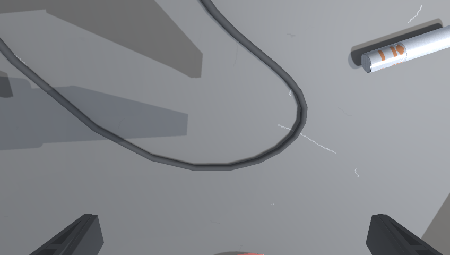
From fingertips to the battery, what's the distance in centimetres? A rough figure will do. 12 centimetres
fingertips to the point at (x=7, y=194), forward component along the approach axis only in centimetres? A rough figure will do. 7 centimetres
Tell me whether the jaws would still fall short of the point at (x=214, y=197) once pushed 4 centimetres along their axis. Yep
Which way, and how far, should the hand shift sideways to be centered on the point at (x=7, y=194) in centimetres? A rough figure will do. Left: 14 centimetres
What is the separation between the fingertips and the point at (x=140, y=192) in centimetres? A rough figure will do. 10 centimetres
